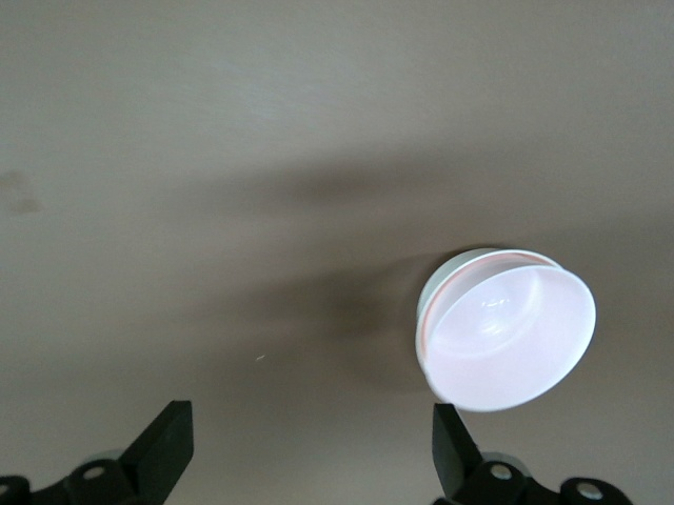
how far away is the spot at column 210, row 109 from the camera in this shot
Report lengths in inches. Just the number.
10.8
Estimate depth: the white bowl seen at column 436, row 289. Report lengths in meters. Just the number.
0.291
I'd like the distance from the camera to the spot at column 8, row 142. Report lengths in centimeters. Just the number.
27.3
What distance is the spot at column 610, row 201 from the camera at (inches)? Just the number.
12.3
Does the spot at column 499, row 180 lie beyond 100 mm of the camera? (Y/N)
Y
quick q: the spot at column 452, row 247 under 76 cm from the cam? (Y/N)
Y
